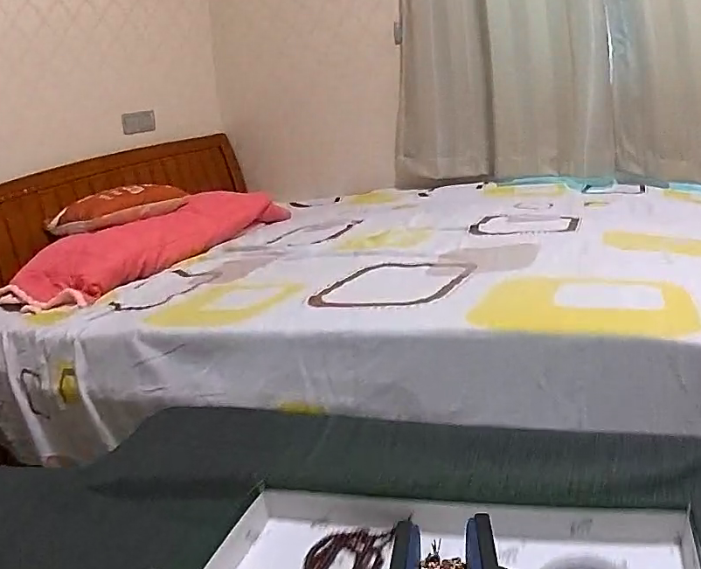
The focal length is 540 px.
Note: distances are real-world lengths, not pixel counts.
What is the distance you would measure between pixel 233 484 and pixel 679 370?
0.438 metres

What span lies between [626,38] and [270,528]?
1.770 meters

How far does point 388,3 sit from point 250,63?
2.186 feet

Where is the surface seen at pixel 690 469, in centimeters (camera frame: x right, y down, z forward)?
(28.6, 14.7, 36.6)

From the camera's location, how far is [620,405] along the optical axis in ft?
1.483

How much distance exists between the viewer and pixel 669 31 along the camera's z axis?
137.6cm

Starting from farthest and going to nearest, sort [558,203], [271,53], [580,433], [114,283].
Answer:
[271,53]
[558,203]
[114,283]
[580,433]

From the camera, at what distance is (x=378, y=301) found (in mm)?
716

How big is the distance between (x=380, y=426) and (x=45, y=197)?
1541 mm

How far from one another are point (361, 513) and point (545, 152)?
1.616m

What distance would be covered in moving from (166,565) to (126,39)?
2.114 m

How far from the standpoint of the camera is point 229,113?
2.345 m

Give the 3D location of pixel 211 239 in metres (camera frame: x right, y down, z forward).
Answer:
(-0.406, -0.141, 1.541)

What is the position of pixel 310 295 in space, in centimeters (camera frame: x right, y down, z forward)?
(-6.0, 1.6, 80.7)

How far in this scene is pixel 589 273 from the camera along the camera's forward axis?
67.9cm

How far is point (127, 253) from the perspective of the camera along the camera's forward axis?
1317mm

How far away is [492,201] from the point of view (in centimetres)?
149.0

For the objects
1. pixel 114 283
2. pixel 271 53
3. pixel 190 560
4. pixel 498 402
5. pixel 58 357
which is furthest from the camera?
pixel 271 53

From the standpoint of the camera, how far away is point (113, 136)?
1893 millimetres

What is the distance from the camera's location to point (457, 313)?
23.56 inches

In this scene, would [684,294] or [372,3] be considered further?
[372,3]

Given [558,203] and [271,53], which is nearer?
[558,203]

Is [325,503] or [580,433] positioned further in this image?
[580,433]
